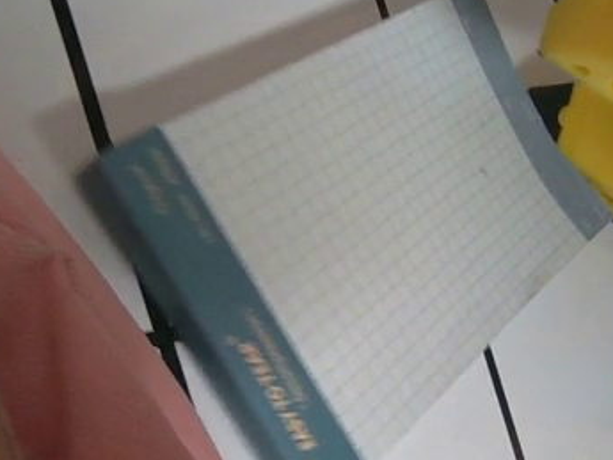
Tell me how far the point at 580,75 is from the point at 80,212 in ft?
0.416

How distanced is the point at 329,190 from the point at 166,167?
0.044m

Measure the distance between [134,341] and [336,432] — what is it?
0.055 metres

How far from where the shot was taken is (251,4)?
0.628 feet

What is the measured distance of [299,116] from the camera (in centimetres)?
18.0

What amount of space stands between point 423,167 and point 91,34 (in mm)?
92

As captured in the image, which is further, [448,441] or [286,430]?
[448,441]

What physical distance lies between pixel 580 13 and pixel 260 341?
0.375ft

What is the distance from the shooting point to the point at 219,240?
0.159 m

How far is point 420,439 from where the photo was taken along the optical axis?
0.613ft

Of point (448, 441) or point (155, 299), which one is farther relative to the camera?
point (448, 441)

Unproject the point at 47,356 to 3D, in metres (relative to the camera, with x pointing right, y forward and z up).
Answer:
(-0.048, 0.129, -0.023)

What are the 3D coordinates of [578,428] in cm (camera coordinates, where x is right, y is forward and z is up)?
(9.2, 22.8, -6.7)

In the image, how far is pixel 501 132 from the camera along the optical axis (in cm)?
22.1

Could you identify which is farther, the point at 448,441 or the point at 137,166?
the point at 448,441

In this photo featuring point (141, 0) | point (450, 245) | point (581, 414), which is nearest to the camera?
point (141, 0)

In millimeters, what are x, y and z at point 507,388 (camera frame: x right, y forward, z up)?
(63, 212, -49)

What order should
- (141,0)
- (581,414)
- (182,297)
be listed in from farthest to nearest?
(581,414) → (141,0) → (182,297)

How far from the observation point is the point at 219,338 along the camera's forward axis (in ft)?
0.498

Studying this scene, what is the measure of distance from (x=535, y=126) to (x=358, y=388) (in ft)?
0.373

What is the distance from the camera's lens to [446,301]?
0.638 ft

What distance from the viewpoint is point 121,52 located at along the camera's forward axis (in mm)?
165

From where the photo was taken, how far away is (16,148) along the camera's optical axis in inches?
5.74
